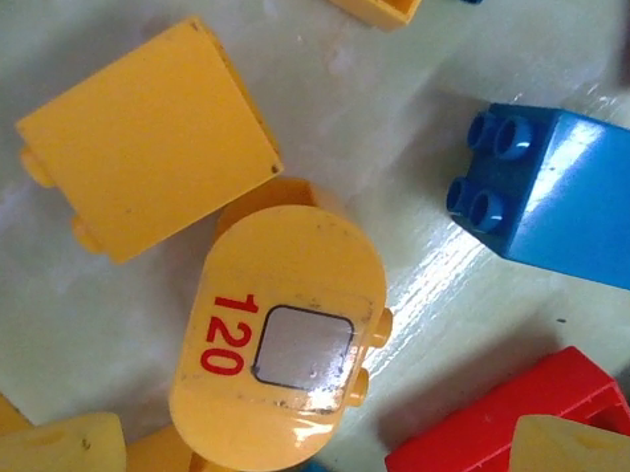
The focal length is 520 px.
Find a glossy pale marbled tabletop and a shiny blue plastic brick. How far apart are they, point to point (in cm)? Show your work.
Glossy pale marbled tabletop: pixel (443, 276), depth ≈ 14.3 cm
Shiny blue plastic brick: pixel (589, 198), depth ≈ 10.6 cm
Offset in the image plane ≈ 2.8 cm
Depth offset = 14.3 − 10.6 = 3.7 cm
Distance = √(offset in the image plane² + depth offset²) = √(2.8² + 3.7²) = 4.6 cm
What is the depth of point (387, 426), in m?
0.156
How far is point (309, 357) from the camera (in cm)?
10.9
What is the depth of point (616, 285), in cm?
11.3
